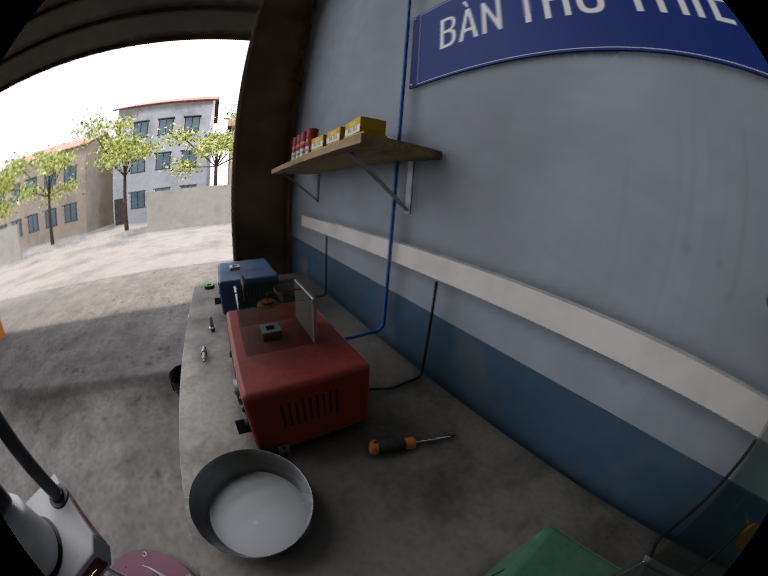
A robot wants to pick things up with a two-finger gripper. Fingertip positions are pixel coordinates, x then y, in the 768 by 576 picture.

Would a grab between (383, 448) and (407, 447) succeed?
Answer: No

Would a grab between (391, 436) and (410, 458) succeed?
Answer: Yes

